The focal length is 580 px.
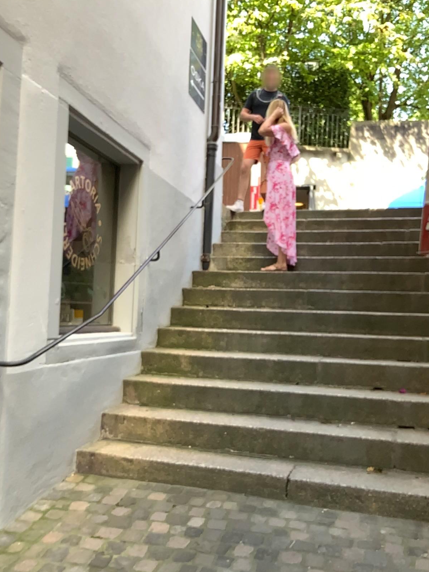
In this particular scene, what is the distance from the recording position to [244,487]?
3.07 m

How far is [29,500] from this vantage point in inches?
115

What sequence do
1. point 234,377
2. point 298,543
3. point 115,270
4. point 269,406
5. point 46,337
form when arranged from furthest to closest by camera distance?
point 115,270 → point 234,377 → point 269,406 → point 46,337 → point 298,543

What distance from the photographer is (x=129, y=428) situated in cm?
359

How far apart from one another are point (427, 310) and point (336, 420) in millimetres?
1447

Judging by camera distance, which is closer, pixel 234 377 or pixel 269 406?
pixel 269 406

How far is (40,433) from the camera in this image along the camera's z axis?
2971 mm

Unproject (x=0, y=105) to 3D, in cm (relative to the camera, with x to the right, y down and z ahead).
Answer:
(-96, -80, 263)

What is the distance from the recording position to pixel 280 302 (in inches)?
192

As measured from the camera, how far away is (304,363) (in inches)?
157

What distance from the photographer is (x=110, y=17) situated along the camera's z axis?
3.64 m

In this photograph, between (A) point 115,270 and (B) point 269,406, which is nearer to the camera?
(B) point 269,406

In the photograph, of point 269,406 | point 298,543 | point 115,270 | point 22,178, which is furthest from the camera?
point 115,270

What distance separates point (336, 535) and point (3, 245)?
6.55ft

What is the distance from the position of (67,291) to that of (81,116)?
1.32 m

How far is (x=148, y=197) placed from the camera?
4519mm

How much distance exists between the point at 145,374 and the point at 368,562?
2.12m

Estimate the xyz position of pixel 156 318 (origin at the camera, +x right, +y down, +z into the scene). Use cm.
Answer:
(-47, 26, 471)

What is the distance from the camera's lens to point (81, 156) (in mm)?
3945

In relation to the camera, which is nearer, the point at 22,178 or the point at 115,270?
the point at 22,178

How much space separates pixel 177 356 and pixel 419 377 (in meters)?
1.70

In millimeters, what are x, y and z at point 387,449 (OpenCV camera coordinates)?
(980, 929, 3248)

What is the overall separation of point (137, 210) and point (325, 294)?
5.68ft
